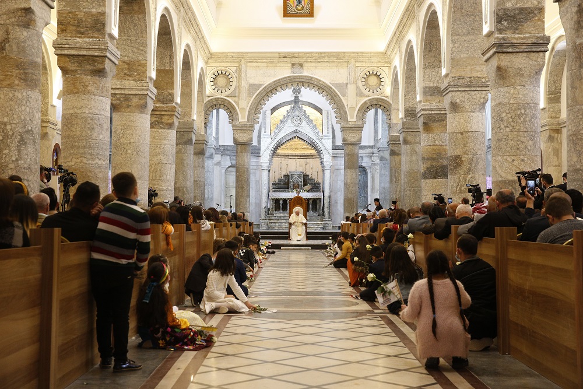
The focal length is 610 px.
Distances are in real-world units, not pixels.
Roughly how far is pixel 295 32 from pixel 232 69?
2732mm

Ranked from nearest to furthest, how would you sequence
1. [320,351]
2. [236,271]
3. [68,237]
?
[68,237], [320,351], [236,271]

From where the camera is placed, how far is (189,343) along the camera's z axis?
5391 mm

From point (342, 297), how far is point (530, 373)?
15.0ft

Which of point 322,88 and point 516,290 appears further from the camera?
point 322,88

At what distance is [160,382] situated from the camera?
13.8 feet

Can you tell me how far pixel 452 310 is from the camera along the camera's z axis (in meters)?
4.59

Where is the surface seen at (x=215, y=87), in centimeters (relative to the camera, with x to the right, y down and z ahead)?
(-286, -403, 2283)

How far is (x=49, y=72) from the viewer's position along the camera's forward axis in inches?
666

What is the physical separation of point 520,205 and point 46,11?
6086 mm

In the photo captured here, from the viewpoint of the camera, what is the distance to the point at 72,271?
406cm

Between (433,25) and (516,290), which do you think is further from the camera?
(433,25)

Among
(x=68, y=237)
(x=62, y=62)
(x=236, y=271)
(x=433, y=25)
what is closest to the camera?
(x=68, y=237)

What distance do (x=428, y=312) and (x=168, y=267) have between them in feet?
11.0

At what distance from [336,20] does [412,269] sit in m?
17.2

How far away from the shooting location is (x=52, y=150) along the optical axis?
17.6 meters

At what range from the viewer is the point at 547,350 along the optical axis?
4176mm

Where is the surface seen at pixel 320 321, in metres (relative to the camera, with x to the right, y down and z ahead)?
(0.33, 1.44, 6.91)

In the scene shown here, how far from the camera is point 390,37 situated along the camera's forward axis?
829 inches

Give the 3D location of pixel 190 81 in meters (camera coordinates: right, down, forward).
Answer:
(-3.25, -3.64, 19.64)

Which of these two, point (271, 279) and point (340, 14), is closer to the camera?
point (271, 279)

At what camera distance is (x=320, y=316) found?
23.6 feet

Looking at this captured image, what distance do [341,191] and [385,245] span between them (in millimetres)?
20946
